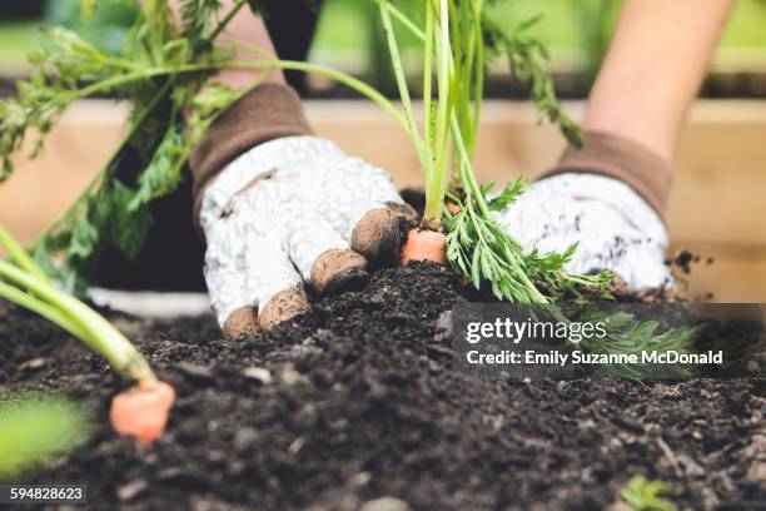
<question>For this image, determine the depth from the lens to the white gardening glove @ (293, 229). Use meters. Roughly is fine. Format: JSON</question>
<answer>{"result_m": 0.67}</answer>
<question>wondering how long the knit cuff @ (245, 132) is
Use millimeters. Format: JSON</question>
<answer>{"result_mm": 83}</answer>
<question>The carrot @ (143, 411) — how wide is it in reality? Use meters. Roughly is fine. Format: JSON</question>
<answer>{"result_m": 0.03}</answer>
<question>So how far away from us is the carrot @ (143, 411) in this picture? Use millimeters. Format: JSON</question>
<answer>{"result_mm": 522}</answer>
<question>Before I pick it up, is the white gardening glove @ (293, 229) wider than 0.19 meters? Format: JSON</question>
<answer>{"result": false}</answer>
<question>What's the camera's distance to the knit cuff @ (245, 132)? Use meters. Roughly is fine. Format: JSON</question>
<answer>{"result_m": 0.75}</answer>
